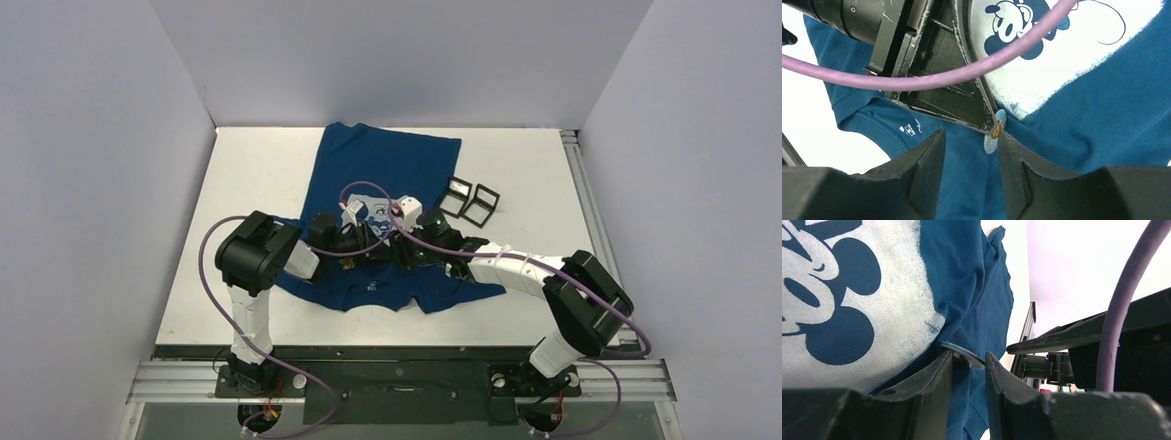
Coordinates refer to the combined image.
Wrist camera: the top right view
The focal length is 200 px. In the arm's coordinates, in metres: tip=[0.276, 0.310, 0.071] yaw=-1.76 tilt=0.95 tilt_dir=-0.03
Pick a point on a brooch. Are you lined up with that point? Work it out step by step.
Brooch: at (992, 136)
Where the gripper would land if it went straight down: (983, 130)
Gap right in the image ≈ 0.013 m
Gap up in the image ≈ -0.004 m
Image right, in the arm's axes = (cos(yaw), sin(yaw)) = (cos(-1.76), sin(-1.76)) = (-0.188, -0.982)
Image up, in the arm's axes = (-sin(yaw), cos(yaw)) = (0.982, -0.188)
Move = gap right × image right + gap up × image up = 0.013 × (-0.188, -0.982) + (-0.004) × (0.982, -0.188) = (-0.006, -0.012) m
Target = tip + move = (0.276, 0.310) + (-0.006, -0.012) = (0.270, 0.298) m
Distance to move = √((-0.006)² + (-0.012)²) = 0.013 m
Lined up (within 0.02 m)? 0.013 < 0.02, so yes
